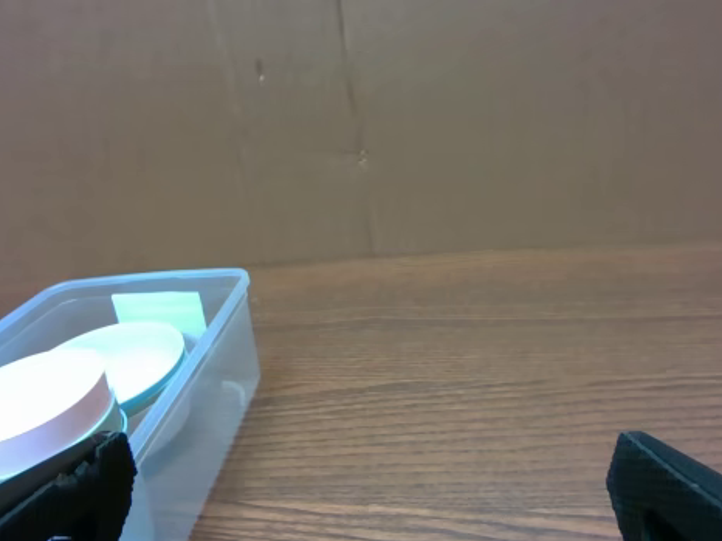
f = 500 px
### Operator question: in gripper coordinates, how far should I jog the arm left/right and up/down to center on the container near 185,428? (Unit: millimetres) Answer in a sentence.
In the end effector's frame, pointing the fingers straight at the container near 185,428 calls for a shift of 105 millimetres left and 130 millimetres down.

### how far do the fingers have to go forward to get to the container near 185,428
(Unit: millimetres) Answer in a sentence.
The container near 185,428 lies ahead of the gripper tips, along the gripper axis, by 155 millimetres.

